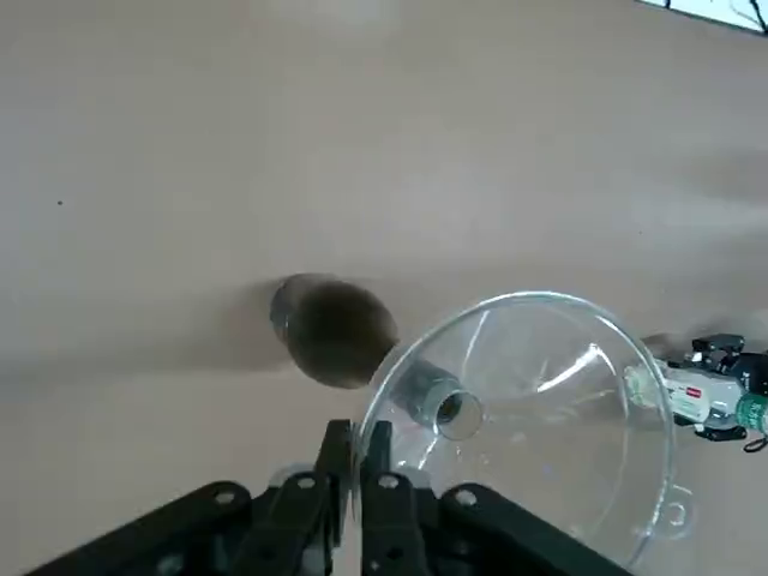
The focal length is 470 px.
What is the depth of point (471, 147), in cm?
54.2
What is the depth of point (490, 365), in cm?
17.3
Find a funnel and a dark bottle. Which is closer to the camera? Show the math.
Funnel: pixel (539, 407), depth ≈ 18.3 cm
Dark bottle: pixel (335, 330), depth ≈ 33.3 cm
Comparison: 18.3 < 33.3
Answer: funnel
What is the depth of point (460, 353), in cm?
16.8
